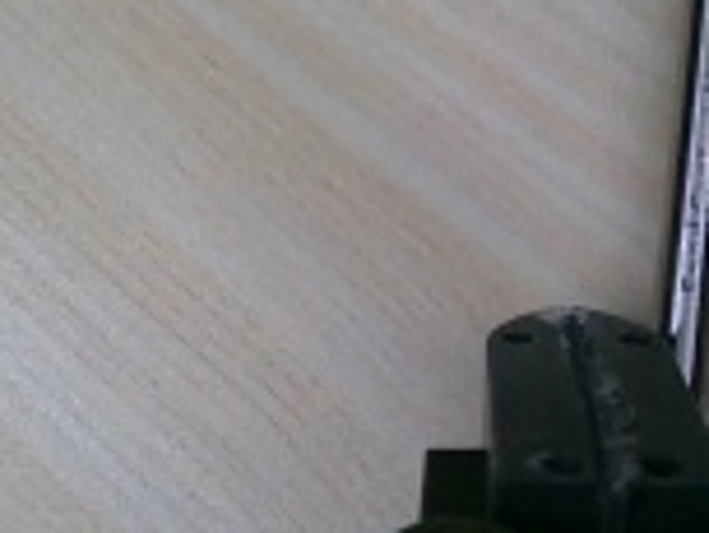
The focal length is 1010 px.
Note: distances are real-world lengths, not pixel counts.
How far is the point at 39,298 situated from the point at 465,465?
65mm

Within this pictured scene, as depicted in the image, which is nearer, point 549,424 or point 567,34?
point 549,424

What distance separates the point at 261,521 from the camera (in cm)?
12.0

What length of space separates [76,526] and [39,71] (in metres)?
0.056

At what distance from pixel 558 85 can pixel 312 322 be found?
4.0 cm

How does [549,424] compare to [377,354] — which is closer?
[549,424]

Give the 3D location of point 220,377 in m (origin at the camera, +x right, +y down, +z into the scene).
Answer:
(-0.016, 0.013, 0.123)

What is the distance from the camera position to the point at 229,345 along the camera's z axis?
0.404ft

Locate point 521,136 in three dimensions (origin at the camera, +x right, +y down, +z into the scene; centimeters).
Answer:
(2.0, -1.5, 11.9)

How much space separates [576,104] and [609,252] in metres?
0.018

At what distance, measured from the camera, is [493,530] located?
2.79 inches

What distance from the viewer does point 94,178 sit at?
0.129 metres

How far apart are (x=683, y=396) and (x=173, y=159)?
0.235 ft

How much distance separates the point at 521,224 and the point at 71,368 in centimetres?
5.7

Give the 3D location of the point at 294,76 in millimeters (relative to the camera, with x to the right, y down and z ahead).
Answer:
(-7, -23, 125)

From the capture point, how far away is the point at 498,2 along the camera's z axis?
0.122 m

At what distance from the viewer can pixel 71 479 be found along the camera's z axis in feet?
0.410

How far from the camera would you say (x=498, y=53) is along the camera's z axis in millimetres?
121

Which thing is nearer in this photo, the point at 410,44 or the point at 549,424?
the point at 549,424

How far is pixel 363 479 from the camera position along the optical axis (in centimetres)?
11.8

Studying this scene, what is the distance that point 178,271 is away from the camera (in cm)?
12.5
